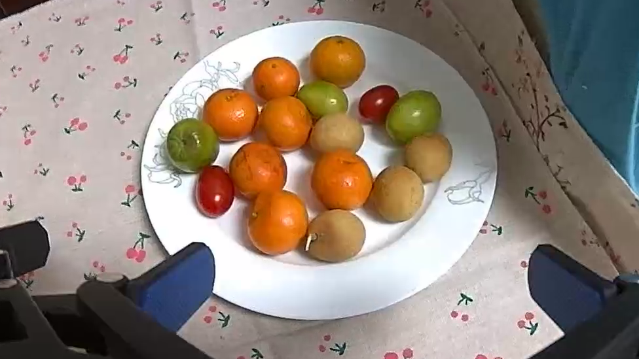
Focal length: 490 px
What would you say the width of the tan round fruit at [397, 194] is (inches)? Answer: around 1.1 in
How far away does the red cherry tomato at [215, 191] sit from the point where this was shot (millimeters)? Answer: around 248 mm
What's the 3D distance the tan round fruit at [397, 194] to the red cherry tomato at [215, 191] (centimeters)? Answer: around 9.6 cm
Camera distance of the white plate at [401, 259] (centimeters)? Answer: around 24.1 cm
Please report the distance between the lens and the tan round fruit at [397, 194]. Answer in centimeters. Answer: around 24.7 cm
